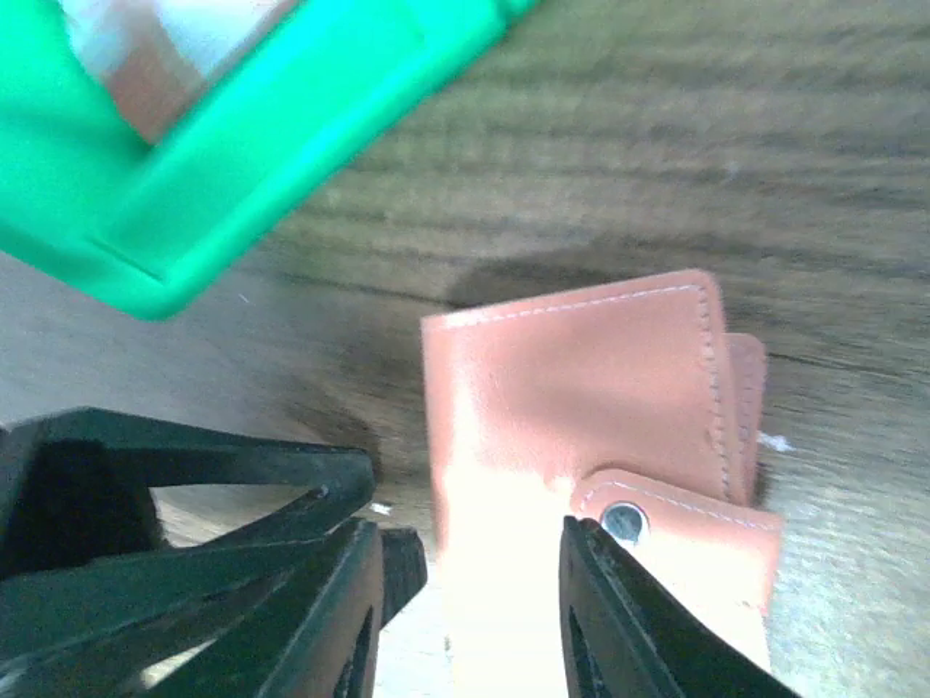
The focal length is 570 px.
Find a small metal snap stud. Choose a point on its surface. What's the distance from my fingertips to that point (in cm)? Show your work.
Where the fingertips would meet: pixel (471, 553), depth ≈ 9.5 cm
Small metal snap stud: pixel (625, 519), depth ≈ 12.2 cm
Ahead = object depth − fingertip depth = 12.2 − 9.5 = 2.7 cm
Right of the fingertips ≈ 3.4 cm
Down from the fingertips ≈ 0.2 cm
Total distance = √(ahead² + right² + down²) = √(2.7² + 3.4² + 0.2²) = 4.3 cm
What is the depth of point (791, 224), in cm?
12.5
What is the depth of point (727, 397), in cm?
11.9
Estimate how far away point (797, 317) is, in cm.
12.6
